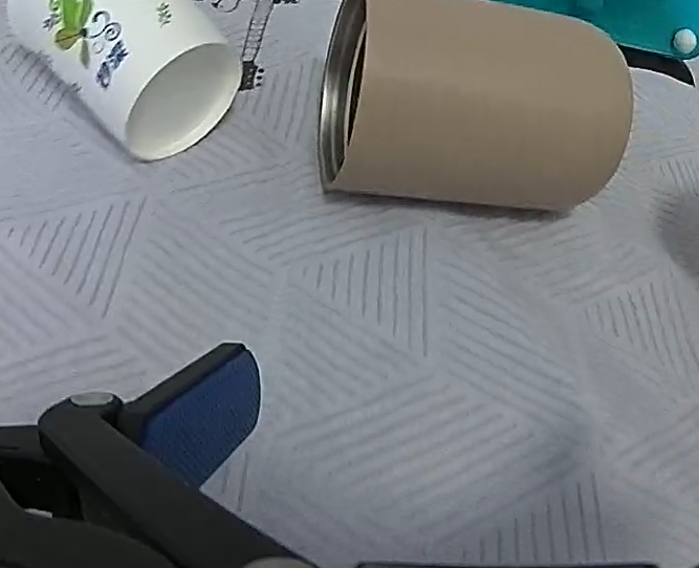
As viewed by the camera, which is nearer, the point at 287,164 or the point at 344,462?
the point at 344,462

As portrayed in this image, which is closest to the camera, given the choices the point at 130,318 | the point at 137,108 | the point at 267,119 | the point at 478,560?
the point at 478,560

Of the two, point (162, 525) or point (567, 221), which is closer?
point (162, 525)

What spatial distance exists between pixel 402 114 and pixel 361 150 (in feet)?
0.057

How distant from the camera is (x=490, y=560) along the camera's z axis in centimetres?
19.5

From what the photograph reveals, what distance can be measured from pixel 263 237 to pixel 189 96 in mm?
58

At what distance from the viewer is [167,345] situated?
22.5 centimetres

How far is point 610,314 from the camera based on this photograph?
267mm

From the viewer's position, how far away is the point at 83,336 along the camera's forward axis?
22.0cm

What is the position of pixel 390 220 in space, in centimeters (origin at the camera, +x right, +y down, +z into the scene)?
(1.5, -2.3, 27.9)

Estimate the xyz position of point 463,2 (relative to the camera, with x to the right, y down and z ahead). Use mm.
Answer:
(37, -96, 252)

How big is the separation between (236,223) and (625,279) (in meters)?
0.143

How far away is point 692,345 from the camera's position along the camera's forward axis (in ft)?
0.856

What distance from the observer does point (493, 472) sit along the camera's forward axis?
21.4cm

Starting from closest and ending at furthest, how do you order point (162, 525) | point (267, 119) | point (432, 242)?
1. point (162, 525)
2. point (432, 242)
3. point (267, 119)

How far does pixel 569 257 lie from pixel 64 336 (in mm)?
179

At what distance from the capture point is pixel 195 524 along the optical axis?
76 mm

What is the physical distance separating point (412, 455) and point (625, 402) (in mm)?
75

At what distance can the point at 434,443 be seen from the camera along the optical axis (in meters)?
0.218

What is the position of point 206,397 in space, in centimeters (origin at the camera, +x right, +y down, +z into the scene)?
(-2.4, 1.9, 12.6)

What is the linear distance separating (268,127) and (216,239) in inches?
2.54

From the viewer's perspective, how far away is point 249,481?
20.1 cm

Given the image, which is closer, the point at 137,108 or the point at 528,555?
the point at 528,555
